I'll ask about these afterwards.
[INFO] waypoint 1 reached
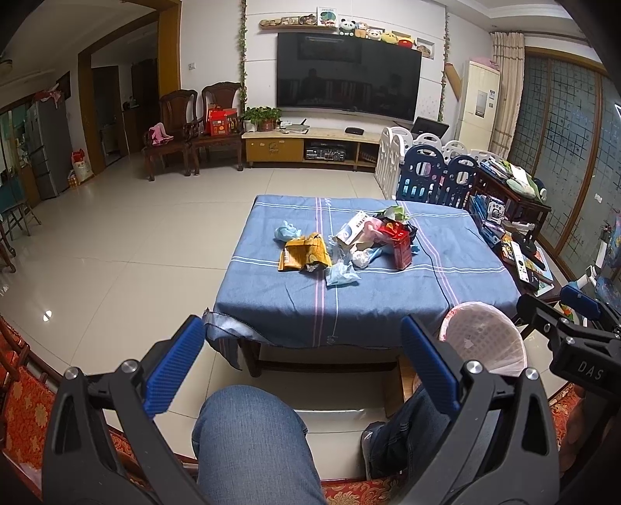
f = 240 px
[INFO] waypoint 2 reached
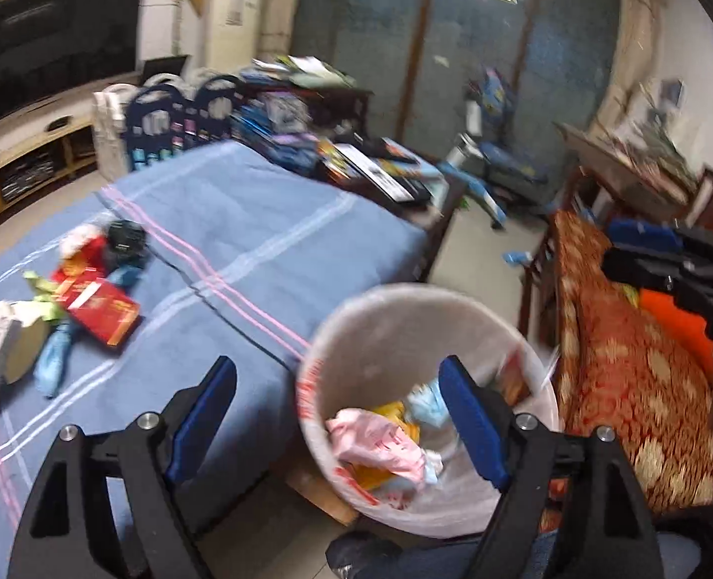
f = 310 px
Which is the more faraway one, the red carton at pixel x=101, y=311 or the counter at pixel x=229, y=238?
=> the counter
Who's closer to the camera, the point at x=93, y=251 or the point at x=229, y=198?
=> the point at x=93, y=251
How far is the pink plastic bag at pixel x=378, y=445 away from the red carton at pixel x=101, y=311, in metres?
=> 0.315 metres
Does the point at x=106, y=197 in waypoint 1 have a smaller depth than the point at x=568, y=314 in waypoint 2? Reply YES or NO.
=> NO
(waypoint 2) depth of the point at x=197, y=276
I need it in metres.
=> 0.320 metres
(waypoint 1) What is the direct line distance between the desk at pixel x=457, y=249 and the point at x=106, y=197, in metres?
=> 3.286 metres
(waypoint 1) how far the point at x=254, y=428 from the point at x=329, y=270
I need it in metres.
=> 0.419 metres
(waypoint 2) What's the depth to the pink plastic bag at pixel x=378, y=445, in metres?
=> 0.296 metres
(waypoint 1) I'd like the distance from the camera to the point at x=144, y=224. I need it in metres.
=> 1.638 metres
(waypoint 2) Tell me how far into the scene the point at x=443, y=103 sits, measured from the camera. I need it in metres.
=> 2.014 metres
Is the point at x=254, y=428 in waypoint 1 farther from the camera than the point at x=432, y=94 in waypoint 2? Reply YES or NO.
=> NO
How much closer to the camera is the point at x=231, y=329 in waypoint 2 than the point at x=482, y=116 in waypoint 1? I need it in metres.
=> 1.573 metres
